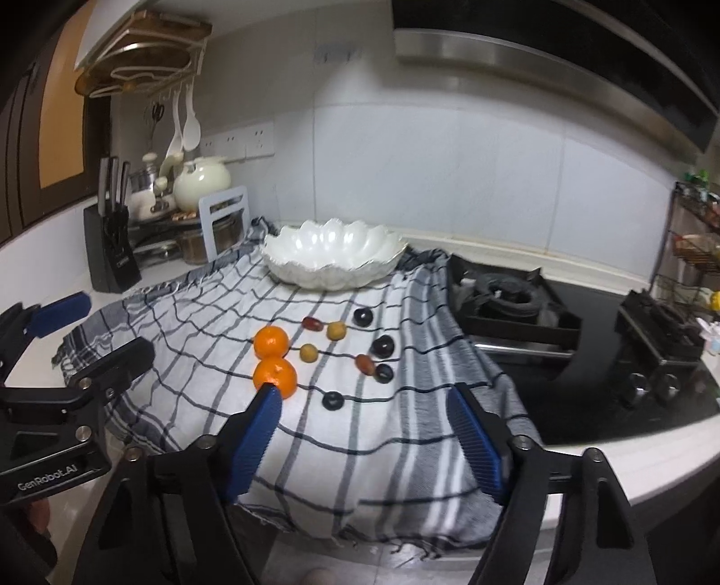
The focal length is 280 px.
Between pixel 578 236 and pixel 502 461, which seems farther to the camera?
pixel 578 236

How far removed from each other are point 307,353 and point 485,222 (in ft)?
1.655

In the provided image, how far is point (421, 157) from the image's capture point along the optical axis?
21.10 inches

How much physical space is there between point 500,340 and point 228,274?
1.626 ft

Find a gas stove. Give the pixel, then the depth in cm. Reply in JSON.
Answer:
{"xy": [503, 296], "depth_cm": 38.8}

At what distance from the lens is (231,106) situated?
0.526 metres

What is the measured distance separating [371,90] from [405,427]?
63.5cm

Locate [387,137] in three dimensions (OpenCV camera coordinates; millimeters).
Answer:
(51, -380, 527)

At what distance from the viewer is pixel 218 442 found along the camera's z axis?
0.071m

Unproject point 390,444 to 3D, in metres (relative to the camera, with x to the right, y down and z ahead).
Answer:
(0.023, 0.117, 0.220)

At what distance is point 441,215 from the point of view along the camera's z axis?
1.957ft

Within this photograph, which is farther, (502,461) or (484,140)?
(484,140)

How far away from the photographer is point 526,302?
1.267 ft

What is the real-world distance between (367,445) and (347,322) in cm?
20.1

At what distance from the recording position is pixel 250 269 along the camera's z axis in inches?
22.15

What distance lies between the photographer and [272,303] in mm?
441

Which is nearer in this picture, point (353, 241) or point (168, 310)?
point (168, 310)

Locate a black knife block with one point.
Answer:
(107, 251)

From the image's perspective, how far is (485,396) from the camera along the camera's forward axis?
25.9 centimetres
